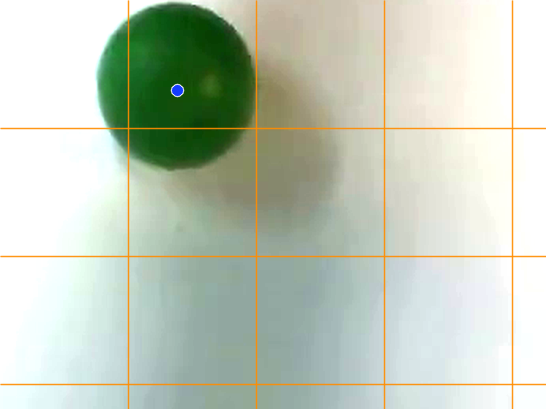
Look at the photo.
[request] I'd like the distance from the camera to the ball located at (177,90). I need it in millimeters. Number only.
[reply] 245
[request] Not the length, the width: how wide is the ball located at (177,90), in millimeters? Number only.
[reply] 42
